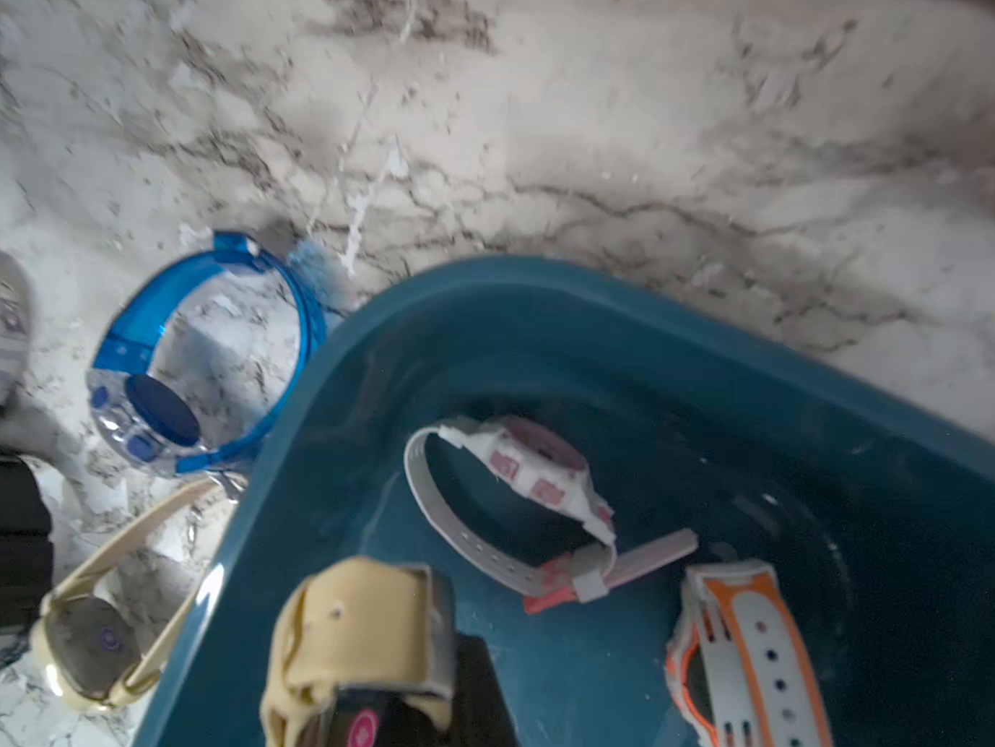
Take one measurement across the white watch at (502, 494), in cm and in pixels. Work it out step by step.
Physical span ~ 7.3 cm
Opposite edges: (415, 432), (625, 582)
Apparent span = sqrt((625 - 415)**2 + (582 - 432)**2) = 258 px
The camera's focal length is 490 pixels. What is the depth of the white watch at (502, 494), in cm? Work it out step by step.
Distance from the camera = focal length * physical span / apparent span = 490 * 7.3 / 258 = 13.9 cm
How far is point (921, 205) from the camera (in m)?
0.14
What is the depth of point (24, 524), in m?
0.17
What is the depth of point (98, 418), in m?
0.15
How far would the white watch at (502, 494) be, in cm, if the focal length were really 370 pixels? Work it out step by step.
Distance from the camera = focal length * physical span / apparent span = 370 * 7.3 / 258 = 10.5 cm
